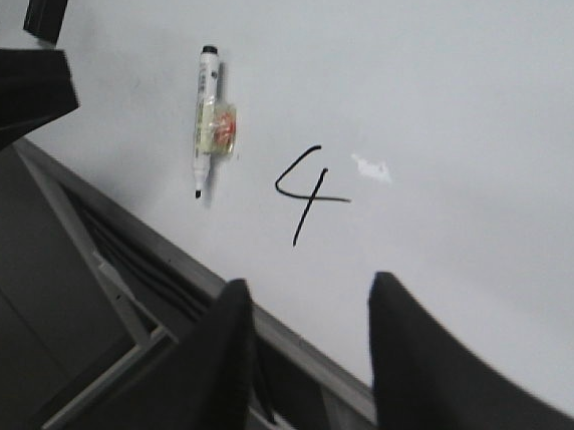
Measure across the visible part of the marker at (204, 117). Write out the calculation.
Real size ≈ 13.3 cm
Endpoints: (199, 197), (210, 46)
Apparent size = √((210 − 199)² + (197 − 46)²) = 151 px
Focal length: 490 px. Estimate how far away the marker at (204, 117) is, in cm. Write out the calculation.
Depth = focal length × real size / apparent size = 490 × 13.3 / 151 = 43.2 cm
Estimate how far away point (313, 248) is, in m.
0.374
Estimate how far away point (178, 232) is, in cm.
47.7
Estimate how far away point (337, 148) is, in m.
0.366
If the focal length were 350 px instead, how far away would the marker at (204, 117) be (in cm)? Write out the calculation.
Depth = focal length × real size / apparent size = 350 × 13.3 / 151 = 30.8 cm
